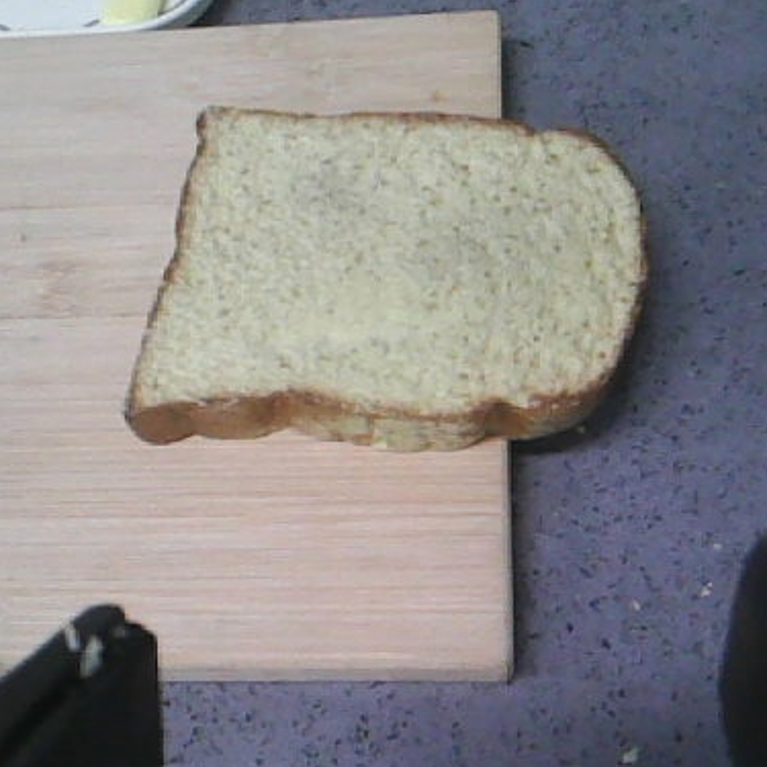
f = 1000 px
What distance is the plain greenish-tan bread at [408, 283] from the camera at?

I'd estimate 29.0 centimeters.

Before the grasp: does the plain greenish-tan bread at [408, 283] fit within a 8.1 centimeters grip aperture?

No.

